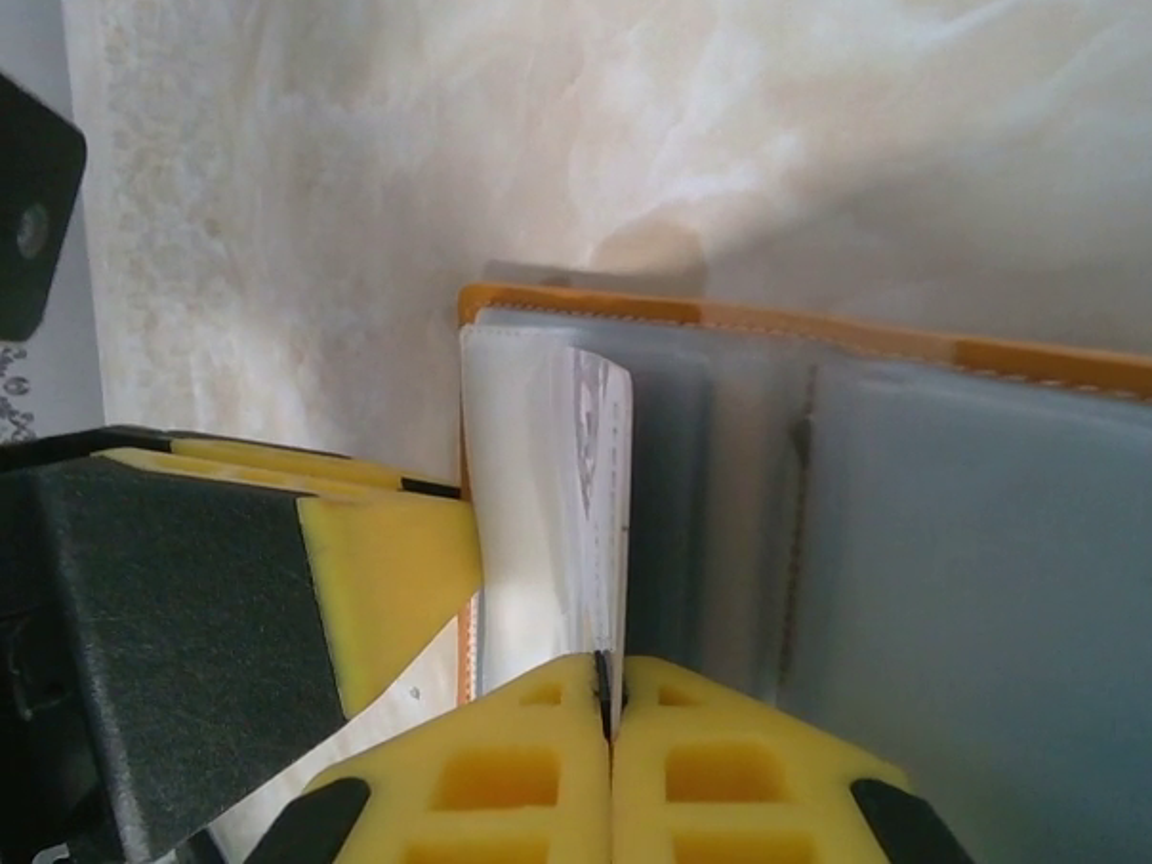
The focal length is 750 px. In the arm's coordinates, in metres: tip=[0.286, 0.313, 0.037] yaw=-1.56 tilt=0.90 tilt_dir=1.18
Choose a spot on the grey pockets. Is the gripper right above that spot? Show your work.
Grey pockets: pixel (992, 559)
Going straight down, the gripper lands at: (748, 638)
Error right in the image ≈ 0.033 m
Error up in the image ≈ 0.020 m
Image right, in the arm's axes = (cos(yaw), sin(yaw)) = (cos(-1.56), sin(-1.56)) = (0.011, -1.000)
Image up, in the arm's axes = (-sin(yaw), cos(yaw)) = (1.000, 0.011)
Move = error right × image right + error up × image up = 0.033 × (0.011, -1.000) + 0.020 × (1.000, 0.011) = (0.020, -0.033) m
New position = tip + move = (0.286, 0.313) + (0.020, -0.033) = (0.306, 0.280) m
Length of the move = √(0.020² + (-0.033)²) = 0.039 m
Lined up (within 0.02 m)? 0.039 ≥ 0.02, so no
